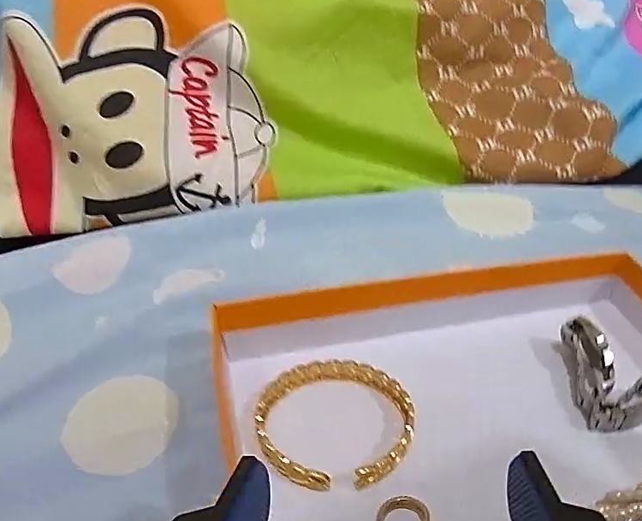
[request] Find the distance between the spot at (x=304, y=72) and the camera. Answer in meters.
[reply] 0.376
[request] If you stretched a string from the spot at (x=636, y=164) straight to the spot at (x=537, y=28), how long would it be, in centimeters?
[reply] 15.5
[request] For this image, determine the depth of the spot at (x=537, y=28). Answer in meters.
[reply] 0.425
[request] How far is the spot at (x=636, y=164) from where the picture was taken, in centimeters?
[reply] 40.3
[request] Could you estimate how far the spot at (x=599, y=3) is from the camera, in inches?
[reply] 17.8
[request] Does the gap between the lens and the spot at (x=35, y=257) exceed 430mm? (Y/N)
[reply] N
